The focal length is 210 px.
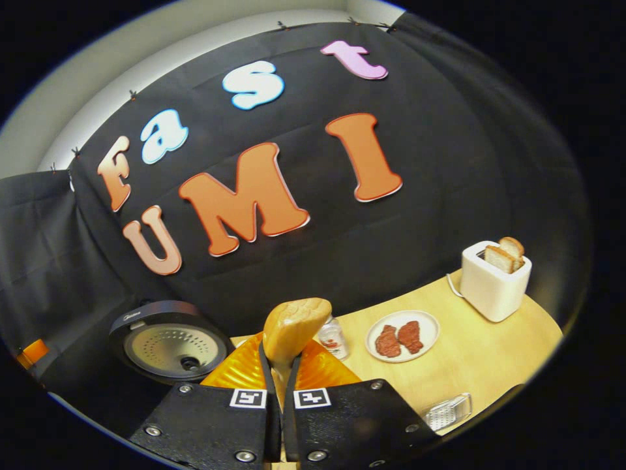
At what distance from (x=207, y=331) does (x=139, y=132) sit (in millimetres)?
883

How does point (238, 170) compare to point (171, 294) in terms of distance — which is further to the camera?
point (171, 294)

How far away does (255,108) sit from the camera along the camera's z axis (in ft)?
1.768

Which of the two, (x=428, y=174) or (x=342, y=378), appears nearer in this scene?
(x=342, y=378)

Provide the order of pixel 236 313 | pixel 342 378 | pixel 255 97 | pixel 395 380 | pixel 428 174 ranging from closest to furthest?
pixel 342 378 → pixel 395 380 → pixel 255 97 → pixel 428 174 → pixel 236 313

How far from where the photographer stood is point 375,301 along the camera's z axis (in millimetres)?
725

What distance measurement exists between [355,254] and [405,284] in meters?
0.257

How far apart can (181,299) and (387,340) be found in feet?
2.865

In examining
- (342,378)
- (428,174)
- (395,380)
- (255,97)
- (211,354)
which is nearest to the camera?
(342,378)

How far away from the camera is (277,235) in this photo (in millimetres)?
653

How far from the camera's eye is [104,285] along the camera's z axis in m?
0.589

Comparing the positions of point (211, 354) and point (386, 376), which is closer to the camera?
point (211, 354)

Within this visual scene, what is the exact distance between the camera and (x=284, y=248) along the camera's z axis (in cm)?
66.5

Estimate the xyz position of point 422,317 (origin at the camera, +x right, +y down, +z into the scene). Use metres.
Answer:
(0.335, 0.266, 0.508)

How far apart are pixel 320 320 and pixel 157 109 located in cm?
96.1

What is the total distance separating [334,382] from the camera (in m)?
0.076

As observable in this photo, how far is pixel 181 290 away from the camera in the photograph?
751 mm

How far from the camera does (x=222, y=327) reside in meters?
0.786

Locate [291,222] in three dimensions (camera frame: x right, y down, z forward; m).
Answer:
(-0.065, -0.042, 0.641)

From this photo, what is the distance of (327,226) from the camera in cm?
65.0

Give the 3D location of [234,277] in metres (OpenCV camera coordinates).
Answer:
(-0.281, 0.174, 0.699)

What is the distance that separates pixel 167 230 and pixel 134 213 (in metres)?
0.211

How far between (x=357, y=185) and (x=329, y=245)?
23.0 cm
